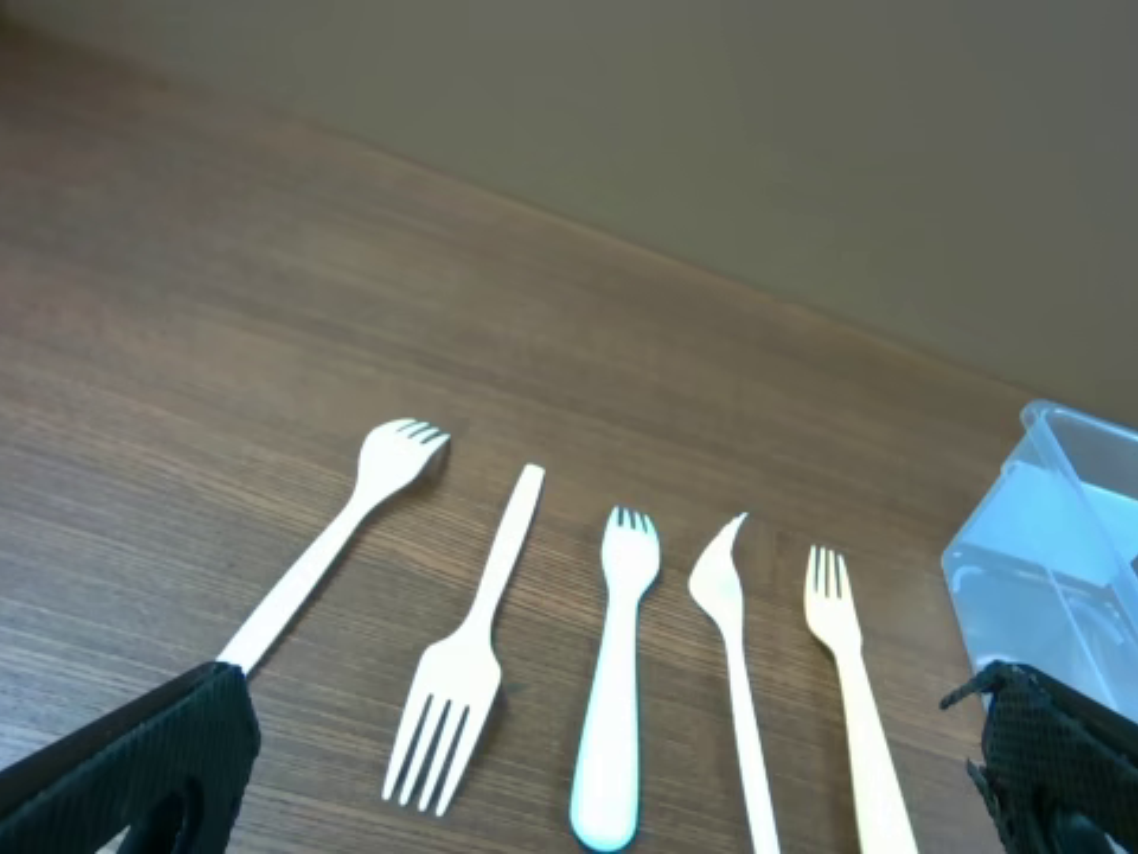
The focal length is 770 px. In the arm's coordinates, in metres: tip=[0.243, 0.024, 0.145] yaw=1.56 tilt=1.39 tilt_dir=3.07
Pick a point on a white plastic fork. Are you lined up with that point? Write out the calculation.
White plastic fork: at (828, 594)
Where the gripper would land if lowered straight down: below the picture
Error right in the picture ≈ 0.151 m
Error up in the picture ≈ 0.185 m
Picture right, in the arm's axes = (cos(yaw), sin(yaw)) = (cos(1.56), sin(1.56)) = (0.011, 1.000)
Picture up, in the arm's axes = (-sin(yaw), cos(yaw)) = (-1.000, 0.011)
Move = error right × picture right + error up × picture up = 0.151 × (0.011, 1.000) + 0.185 × (-1.000, 0.011) = (-0.183, 0.153) m
Goal = tip + move = (0.243, 0.024) + (-0.183, 0.153) = (0.060, 0.177) m
Distance to move = √((-0.183)² + 0.153²) = 0.239 m
Lined up (within 0.02 m)? 0.239 ≥ 0.02, so no
